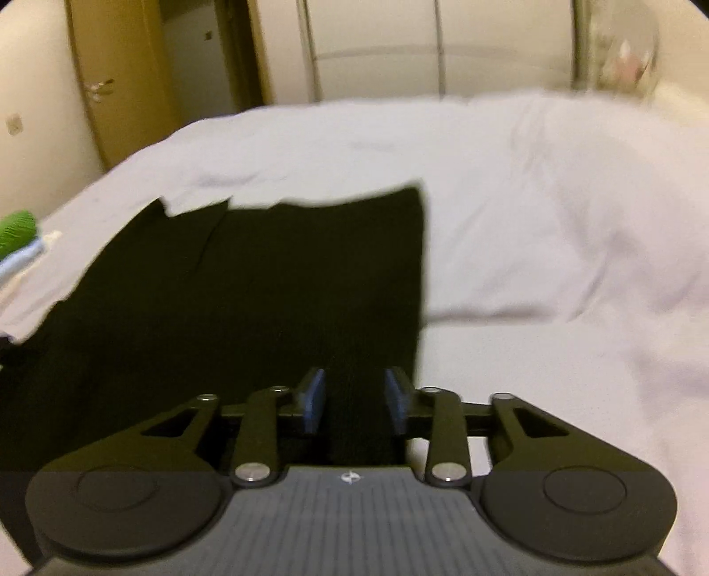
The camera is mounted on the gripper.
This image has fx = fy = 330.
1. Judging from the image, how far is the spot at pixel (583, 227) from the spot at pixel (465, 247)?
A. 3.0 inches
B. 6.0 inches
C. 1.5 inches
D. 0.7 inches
B
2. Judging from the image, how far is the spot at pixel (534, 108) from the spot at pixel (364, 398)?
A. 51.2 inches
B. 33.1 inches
B
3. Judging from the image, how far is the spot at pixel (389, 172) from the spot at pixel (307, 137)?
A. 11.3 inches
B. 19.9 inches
A
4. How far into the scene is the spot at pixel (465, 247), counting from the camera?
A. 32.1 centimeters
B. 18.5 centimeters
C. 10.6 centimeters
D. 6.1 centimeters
A
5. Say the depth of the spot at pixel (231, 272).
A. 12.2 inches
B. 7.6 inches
A
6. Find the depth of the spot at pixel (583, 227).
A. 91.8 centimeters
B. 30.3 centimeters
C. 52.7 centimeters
B
